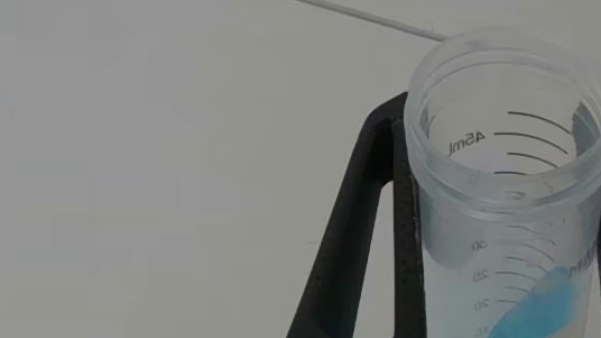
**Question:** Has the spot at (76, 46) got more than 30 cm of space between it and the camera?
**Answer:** Yep.

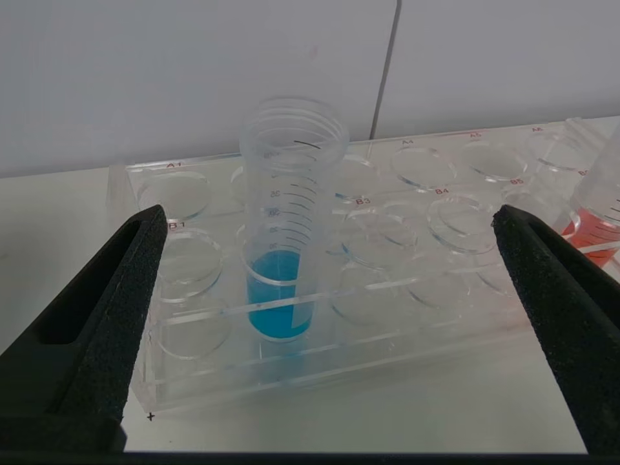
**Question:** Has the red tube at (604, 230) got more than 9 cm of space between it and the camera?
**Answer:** Yep.

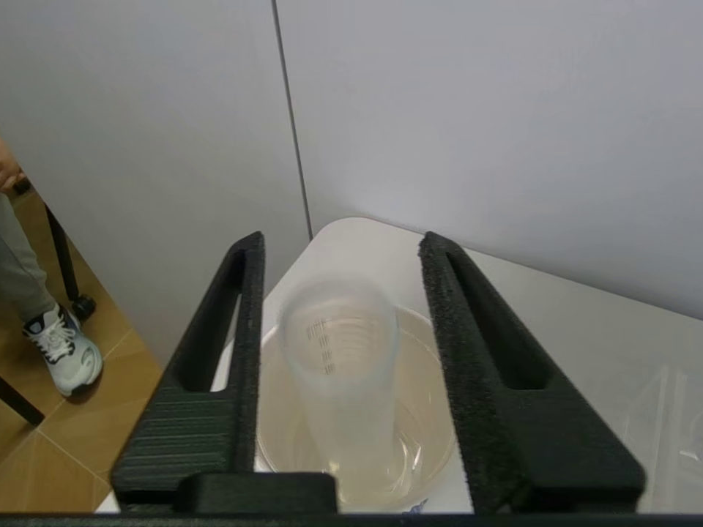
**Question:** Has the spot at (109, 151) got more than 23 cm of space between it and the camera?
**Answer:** Yep.

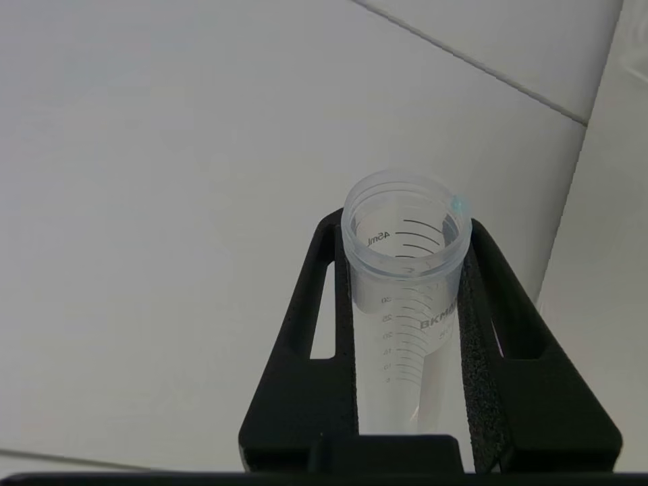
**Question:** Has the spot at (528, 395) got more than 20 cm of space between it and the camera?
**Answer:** Nope.

